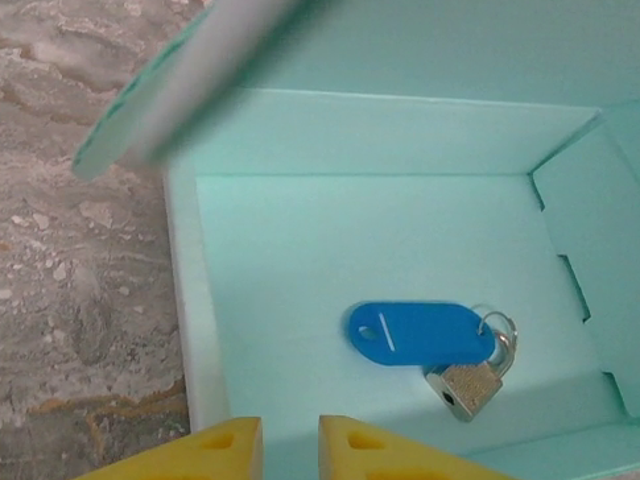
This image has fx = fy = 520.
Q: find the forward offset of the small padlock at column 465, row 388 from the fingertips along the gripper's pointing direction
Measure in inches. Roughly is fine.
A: about 2 in
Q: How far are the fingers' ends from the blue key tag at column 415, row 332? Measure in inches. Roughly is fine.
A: about 3 in
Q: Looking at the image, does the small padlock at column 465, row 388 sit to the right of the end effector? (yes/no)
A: yes
